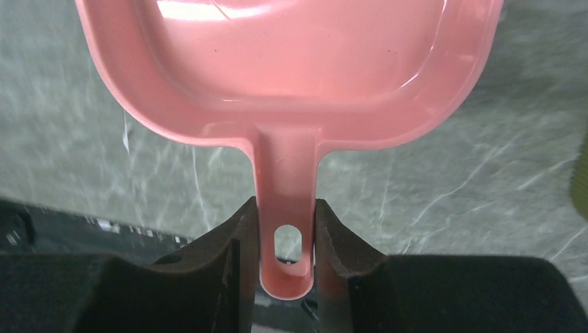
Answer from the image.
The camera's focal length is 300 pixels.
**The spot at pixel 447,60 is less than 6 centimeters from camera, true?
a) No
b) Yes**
a)

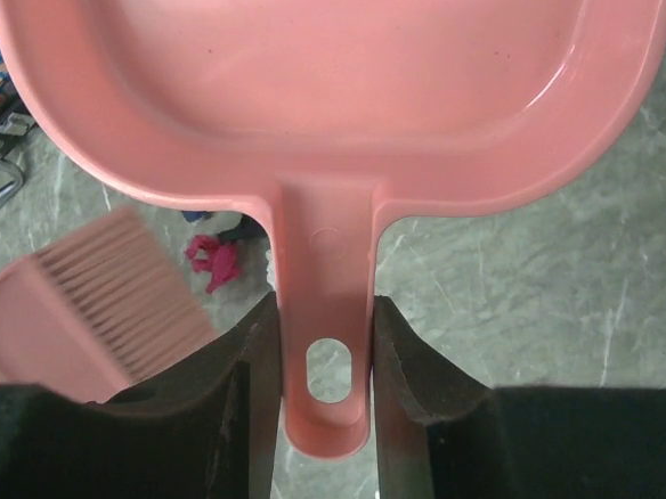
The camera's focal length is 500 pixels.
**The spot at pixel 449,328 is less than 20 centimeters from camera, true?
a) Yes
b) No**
b)

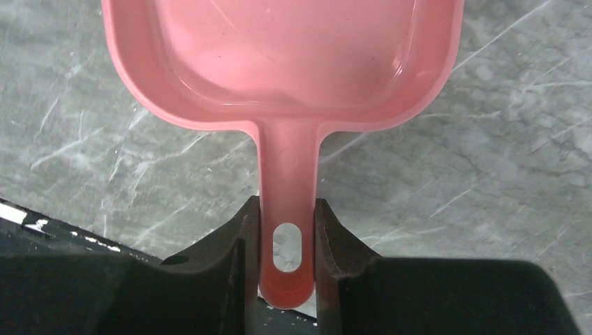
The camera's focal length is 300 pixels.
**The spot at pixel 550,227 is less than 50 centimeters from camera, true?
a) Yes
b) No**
a)

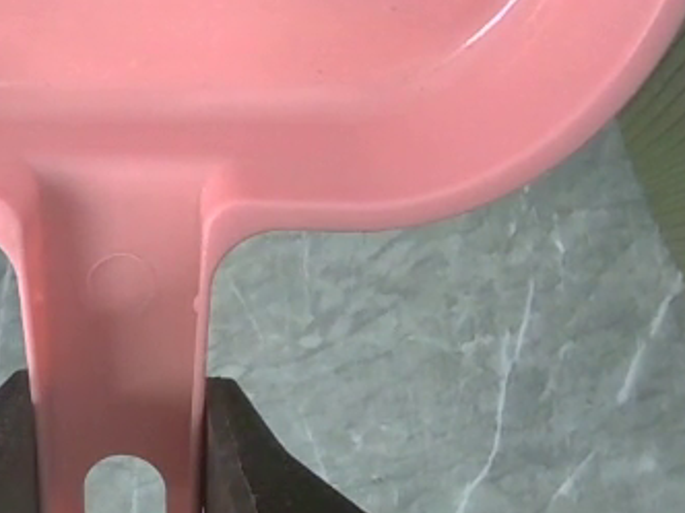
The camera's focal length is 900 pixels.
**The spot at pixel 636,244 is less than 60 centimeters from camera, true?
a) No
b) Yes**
b)

